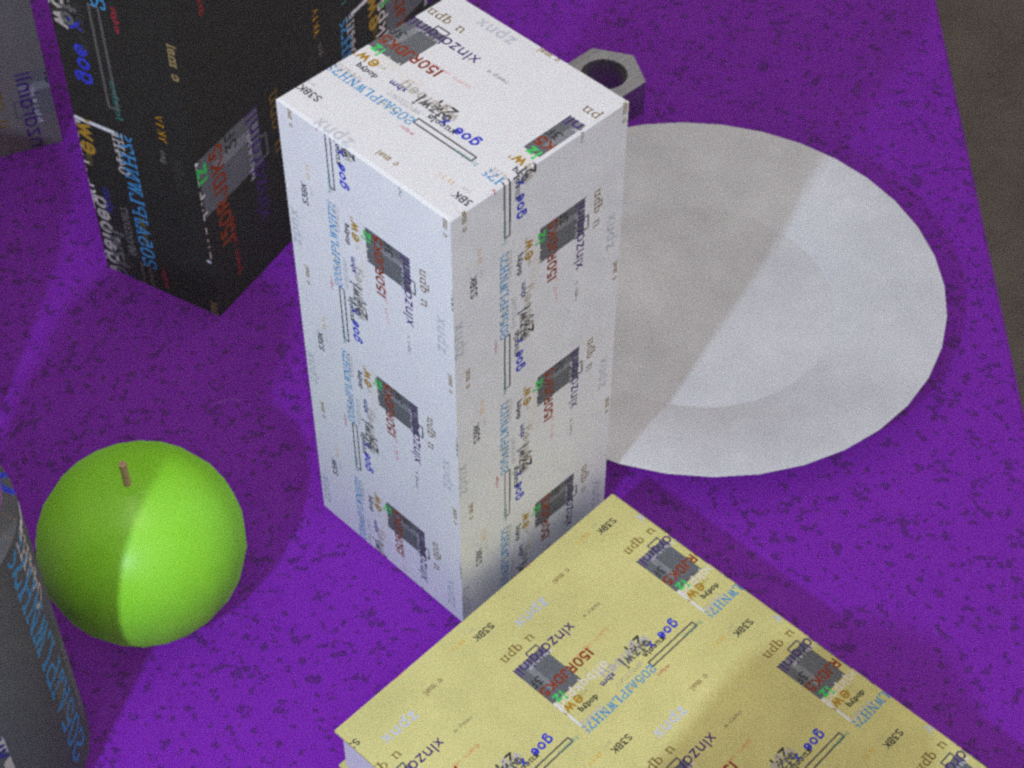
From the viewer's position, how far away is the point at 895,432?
2.272ft

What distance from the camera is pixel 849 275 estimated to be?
737 mm

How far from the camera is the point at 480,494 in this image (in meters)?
0.593

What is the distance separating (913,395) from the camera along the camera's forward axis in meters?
0.686

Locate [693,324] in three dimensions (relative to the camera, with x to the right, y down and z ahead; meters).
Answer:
(0.071, -0.023, 0.723)

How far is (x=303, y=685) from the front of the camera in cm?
61.9

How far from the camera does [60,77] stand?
0.829m

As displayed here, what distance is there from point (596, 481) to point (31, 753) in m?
0.213

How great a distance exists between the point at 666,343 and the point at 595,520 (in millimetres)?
106

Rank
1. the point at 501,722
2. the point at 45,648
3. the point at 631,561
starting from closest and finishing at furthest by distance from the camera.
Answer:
1. the point at 45,648
2. the point at 501,722
3. the point at 631,561

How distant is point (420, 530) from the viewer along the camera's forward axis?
61.9 centimetres

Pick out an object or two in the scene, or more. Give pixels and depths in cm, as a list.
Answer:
- box (457, 292): 51.7 cm

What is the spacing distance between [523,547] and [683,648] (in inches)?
2.72

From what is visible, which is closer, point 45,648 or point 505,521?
point 45,648

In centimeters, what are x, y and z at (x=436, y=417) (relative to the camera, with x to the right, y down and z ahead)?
(-2.3, 1.0, 56.4)

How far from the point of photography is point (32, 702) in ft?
1.776

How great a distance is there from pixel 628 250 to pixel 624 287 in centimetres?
2.1

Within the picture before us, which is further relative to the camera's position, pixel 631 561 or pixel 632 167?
pixel 632 167
